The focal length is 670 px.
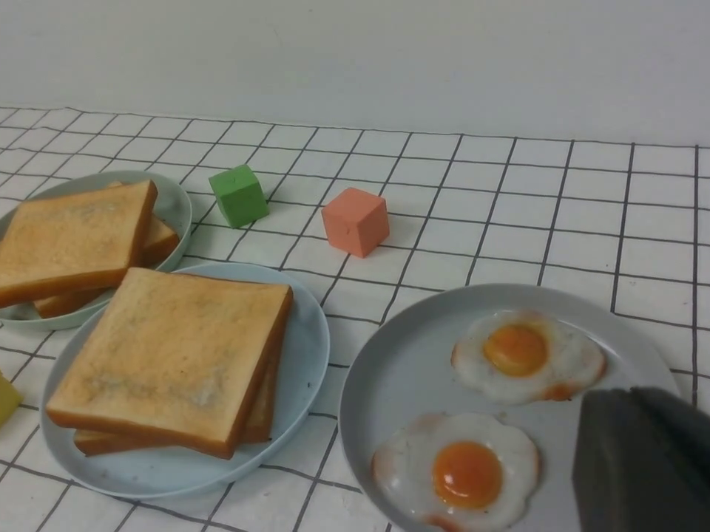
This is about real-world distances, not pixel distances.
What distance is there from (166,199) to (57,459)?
0.885 ft

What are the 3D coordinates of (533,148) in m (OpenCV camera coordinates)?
(0.155, -0.103, 0.586)

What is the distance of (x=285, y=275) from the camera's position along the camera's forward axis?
0.480 meters

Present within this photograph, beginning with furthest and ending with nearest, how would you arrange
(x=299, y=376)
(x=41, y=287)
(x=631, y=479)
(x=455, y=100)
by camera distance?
(x=455, y=100)
(x=41, y=287)
(x=299, y=376)
(x=631, y=479)

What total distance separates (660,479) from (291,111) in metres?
0.626

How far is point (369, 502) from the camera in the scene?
1.193 ft

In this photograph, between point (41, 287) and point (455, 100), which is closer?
point (41, 287)

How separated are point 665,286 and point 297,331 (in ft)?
0.812

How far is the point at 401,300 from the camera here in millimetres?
474

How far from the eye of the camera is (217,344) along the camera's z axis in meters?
0.411

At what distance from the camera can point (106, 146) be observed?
72.2cm

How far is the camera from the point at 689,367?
0.393 m

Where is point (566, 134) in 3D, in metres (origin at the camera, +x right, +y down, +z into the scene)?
(0.183, -0.115, 0.586)

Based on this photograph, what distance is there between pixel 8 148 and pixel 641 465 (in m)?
0.808

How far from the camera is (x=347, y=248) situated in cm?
51.9

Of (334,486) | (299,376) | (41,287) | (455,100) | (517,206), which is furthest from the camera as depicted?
(455,100)

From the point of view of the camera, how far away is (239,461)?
1.289 feet

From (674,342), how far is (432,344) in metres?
0.147

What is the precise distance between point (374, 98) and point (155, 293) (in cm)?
29.7

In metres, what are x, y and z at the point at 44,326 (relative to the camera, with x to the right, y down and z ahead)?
(-0.228, 0.045, 0.494)

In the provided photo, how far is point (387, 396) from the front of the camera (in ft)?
1.348

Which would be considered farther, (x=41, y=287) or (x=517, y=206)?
(x=517, y=206)

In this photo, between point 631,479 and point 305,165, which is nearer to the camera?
point 631,479
